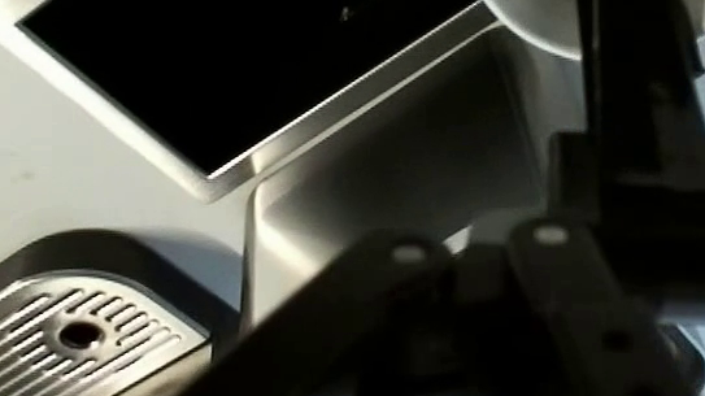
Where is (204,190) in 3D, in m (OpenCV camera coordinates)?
(-0.096, -0.006, 0.652)

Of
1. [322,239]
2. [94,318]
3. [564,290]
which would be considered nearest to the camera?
[564,290]

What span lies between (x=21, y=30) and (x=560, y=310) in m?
0.516

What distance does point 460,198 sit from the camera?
50.9 cm

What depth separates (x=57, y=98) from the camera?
0.597 meters

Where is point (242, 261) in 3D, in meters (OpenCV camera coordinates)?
(-0.076, 0.044, 0.702)

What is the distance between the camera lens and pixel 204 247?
27.17 inches

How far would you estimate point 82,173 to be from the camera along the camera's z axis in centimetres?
63.8

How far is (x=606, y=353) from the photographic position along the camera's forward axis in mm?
94

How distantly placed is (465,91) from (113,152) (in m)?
0.229

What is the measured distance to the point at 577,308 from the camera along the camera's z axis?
0.341 ft

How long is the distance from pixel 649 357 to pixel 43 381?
673mm

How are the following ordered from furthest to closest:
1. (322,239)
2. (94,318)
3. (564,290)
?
(94,318) > (322,239) > (564,290)

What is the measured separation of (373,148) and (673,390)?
0.507 m

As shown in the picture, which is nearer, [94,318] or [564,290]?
[564,290]

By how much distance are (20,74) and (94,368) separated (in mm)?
227

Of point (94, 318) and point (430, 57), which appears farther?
point (94, 318)

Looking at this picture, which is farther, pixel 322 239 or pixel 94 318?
pixel 94 318

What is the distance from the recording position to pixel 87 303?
0.664m

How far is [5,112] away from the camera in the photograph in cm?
60.2

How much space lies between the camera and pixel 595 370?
92 mm

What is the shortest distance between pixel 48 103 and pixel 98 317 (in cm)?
15.5

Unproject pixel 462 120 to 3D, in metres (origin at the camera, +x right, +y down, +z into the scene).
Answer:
(0.064, -0.045, 0.548)
